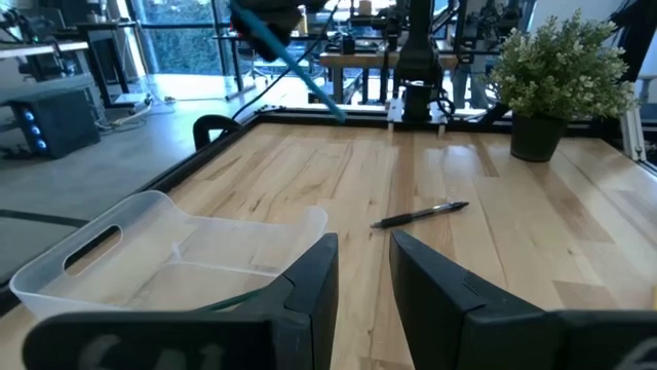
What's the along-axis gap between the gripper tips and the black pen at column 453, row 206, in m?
I'd say 0.307 m.
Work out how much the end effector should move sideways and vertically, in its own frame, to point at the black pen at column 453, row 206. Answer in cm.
The gripper should go 14.8 cm right and 11.5 cm down.
